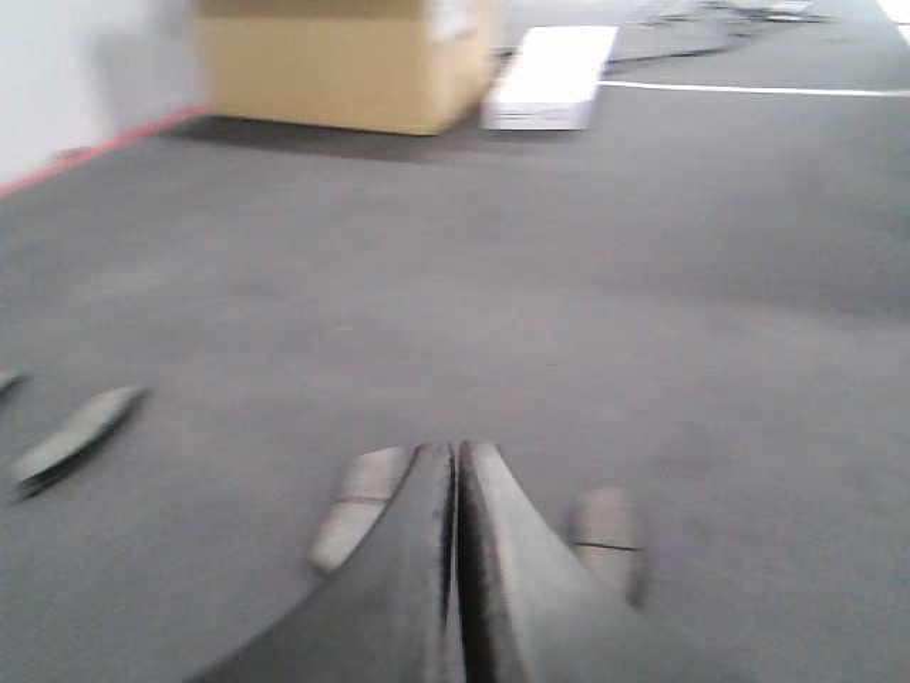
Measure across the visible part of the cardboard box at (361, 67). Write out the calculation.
Actual size ≈ 49.0 cm
Endpoints: (206, 67), (491, 67)
Size in the image = 491 - 206 = 285 px
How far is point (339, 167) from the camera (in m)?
1.011
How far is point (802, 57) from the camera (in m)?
1.371
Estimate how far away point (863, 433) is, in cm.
48.6
